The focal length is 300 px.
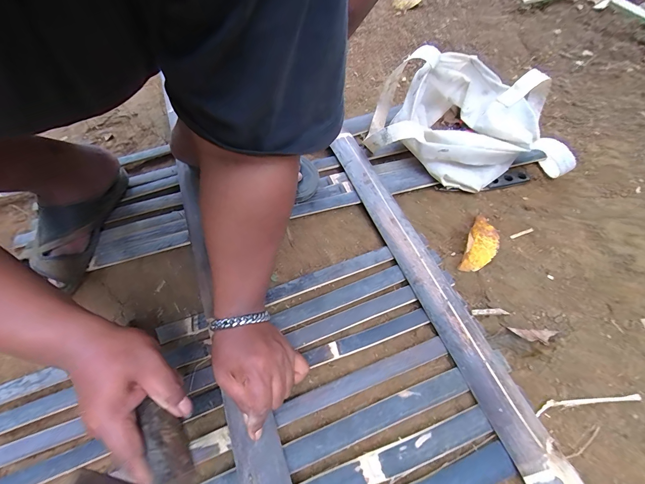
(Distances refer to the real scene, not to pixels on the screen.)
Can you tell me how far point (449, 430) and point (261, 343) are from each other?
230mm

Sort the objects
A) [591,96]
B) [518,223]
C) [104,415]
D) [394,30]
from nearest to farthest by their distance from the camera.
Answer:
[104,415]
[518,223]
[591,96]
[394,30]

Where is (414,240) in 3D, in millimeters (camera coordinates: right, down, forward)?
(141, -3, 463)

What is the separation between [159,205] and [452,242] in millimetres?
508

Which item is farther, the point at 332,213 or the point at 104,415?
the point at 332,213

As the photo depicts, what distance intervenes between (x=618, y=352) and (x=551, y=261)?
134 mm

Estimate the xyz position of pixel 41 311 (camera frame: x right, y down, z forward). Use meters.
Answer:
(-0.254, 0.063, 0.277)

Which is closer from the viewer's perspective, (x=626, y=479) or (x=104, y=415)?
(x=104, y=415)

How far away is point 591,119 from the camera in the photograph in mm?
603

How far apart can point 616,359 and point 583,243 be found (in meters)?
0.17

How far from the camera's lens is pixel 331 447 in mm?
340

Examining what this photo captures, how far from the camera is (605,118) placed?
0.59m

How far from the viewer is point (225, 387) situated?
337 millimetres

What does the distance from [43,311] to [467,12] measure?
114.8 cm

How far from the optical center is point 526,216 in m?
0.50

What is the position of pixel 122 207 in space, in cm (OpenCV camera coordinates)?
(-36.0, -6.2, 55.0)

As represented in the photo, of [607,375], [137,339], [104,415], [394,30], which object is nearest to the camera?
[104,415]

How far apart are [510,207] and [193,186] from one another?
0.55 metres

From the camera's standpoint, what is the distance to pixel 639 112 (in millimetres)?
609

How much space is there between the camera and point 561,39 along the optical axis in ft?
2.49

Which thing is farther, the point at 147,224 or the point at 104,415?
the point at 147,224

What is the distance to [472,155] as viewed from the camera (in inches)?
19.21

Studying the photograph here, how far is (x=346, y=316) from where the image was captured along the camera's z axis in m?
0.43
